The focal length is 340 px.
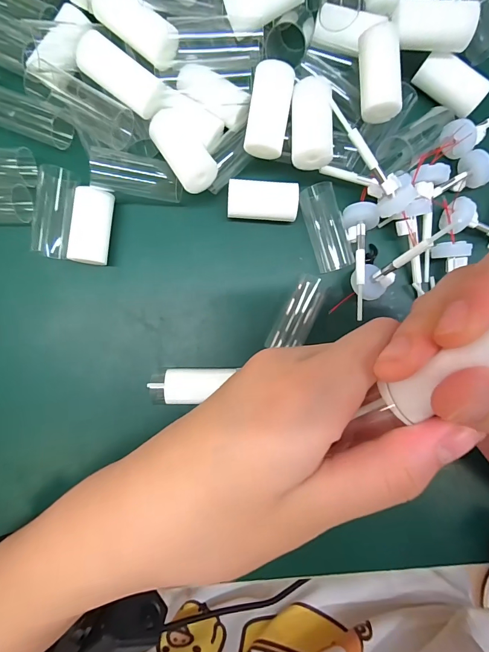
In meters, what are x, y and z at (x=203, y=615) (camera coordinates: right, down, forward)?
(-0.035, 0.252, 0.293)

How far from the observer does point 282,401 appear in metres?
0.100

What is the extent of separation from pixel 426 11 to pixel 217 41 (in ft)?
0.382

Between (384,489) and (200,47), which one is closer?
(384,489)

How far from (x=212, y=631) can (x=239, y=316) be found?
274 mm

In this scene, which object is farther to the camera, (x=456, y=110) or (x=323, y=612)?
(x=323, y=612)

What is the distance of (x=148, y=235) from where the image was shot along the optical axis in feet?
0.673

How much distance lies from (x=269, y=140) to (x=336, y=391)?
0.465 feet

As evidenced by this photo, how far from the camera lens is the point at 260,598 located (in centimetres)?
30.6

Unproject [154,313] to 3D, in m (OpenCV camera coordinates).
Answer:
(-0.055, -0.008, 0.207)

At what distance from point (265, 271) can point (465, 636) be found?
0.326 m

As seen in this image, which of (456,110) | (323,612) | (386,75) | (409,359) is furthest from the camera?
(323,612)

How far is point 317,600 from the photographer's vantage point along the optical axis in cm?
30.1

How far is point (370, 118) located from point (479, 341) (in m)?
0.148

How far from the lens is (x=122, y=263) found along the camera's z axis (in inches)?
8.02

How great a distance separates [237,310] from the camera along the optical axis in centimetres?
20.7

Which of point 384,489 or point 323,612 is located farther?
point 323,612

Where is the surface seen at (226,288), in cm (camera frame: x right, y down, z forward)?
(-1.1, -2.3, 20.7)

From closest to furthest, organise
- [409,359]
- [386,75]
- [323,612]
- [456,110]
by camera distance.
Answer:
[409,359] < [386,75] < [456,110] < [323,612]

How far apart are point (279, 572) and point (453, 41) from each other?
0.344 m

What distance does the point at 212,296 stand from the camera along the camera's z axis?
207mm

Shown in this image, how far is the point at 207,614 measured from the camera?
29.5 cm

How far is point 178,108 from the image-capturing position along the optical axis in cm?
18.8
